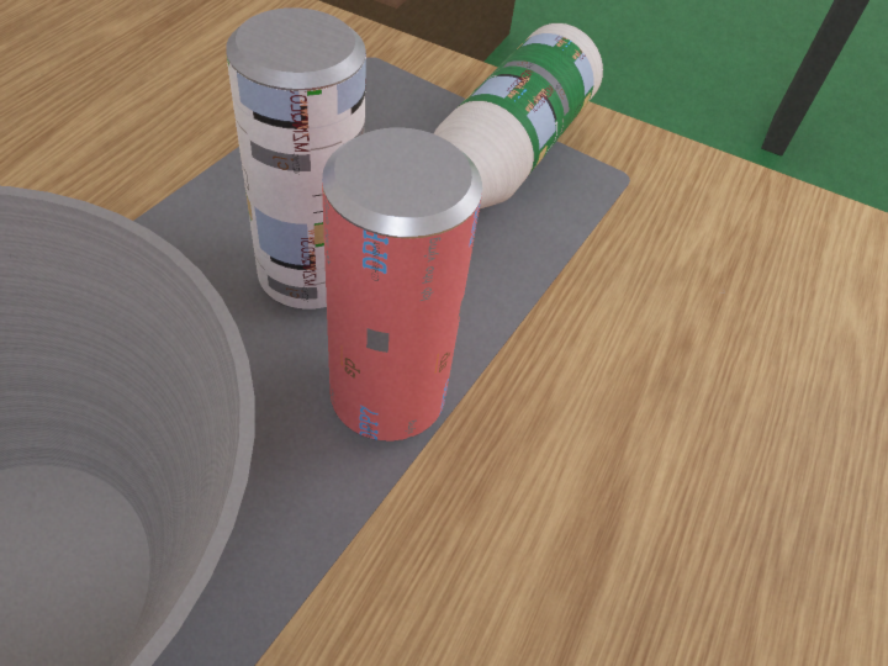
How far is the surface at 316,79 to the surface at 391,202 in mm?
72 mm
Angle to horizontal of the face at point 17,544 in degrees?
0°
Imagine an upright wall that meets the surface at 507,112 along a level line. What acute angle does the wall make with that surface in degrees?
74°
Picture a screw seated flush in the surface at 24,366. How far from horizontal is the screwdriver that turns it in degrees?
23°
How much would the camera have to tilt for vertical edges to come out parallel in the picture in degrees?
51°
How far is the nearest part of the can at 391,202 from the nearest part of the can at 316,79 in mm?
31 mm
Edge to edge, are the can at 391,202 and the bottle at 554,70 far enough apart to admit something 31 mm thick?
yes
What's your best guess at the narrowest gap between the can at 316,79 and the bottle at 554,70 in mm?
27 mm
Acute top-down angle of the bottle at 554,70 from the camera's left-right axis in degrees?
60°
